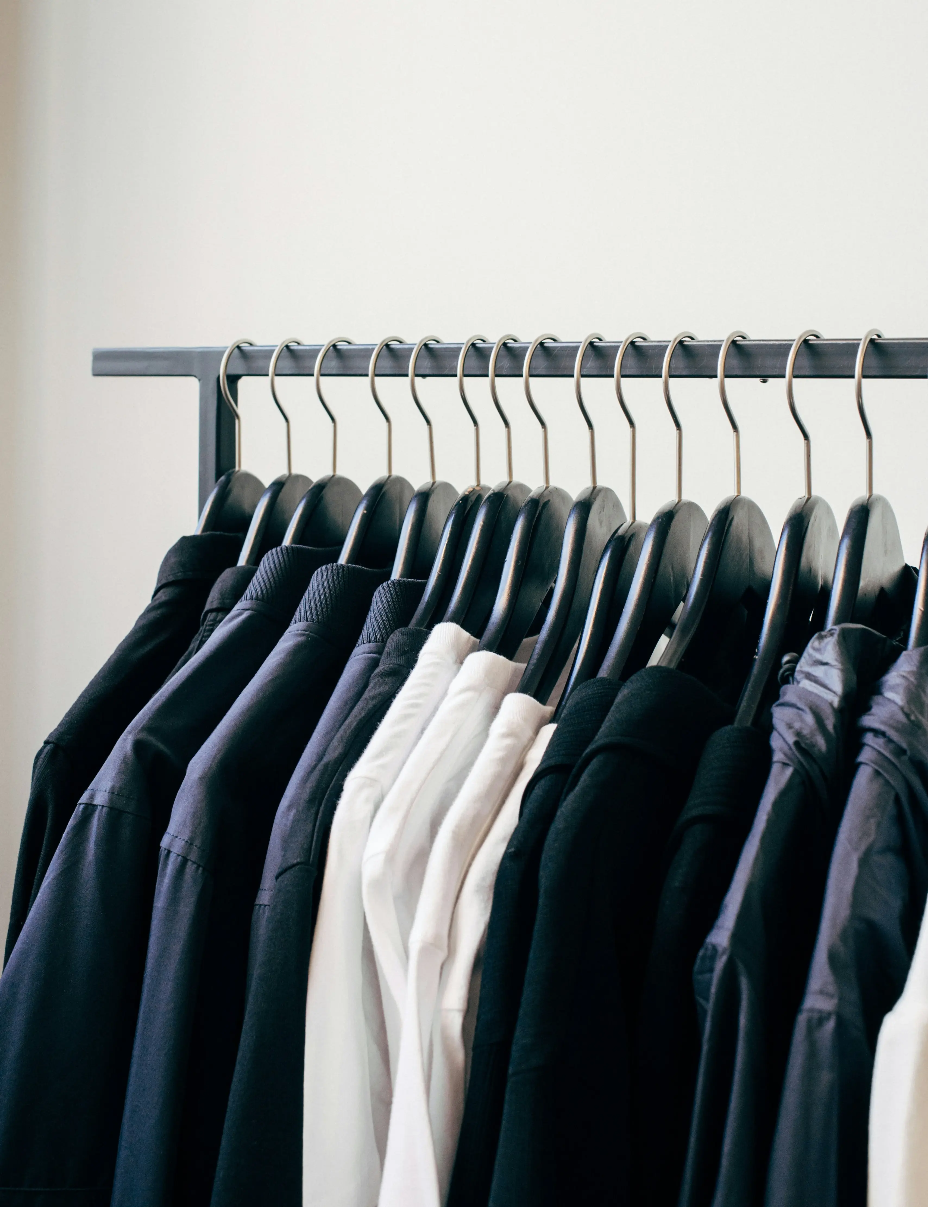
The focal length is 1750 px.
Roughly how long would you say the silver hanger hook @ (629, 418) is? 110 mm
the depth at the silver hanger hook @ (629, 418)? 1080 mm
